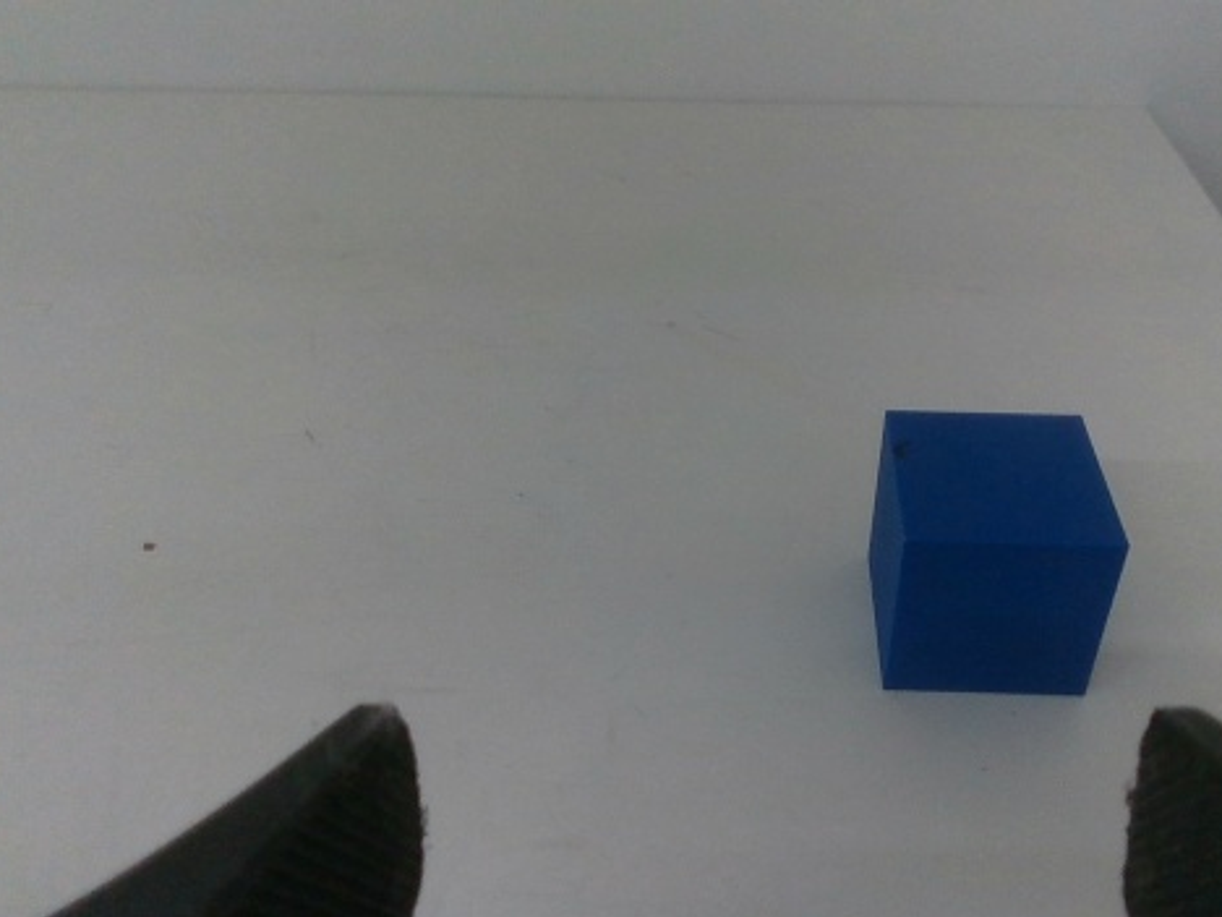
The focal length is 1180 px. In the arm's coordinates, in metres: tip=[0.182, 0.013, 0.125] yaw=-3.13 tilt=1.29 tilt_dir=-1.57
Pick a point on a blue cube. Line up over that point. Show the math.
Blue cube: pixel (993, 555)
Where the gripper would land: below the image
Offset right in the image ≈ 0.059 m
Offset up in the image ≈ 0.130 m
Image right, in the arm's axes = (cos(yaw), sin(yaw)) = (cos(-3.13), sin(-3.13)) = (-1.000, -0.012)
Image up, in the arm's axes = (-sin(yaw), cos(yaw)) = (0.012, -1.000)
Move = offset right × image right + offset up × image up = 0.059 × (-1.000, -0.012) + 0.130 × (0.012, -1.000) = (-0.057, -0.131) m
New position = tip + move = (0.182, 0.013) + (-0.057, -0.131) = (0.125, -0.118) m
Distance to move = √((-0.057)² + (-0.131)²) = 0.143 m
Lined up to begin with (within 0.02 m)? 0.143 ≥ 0.02, so no
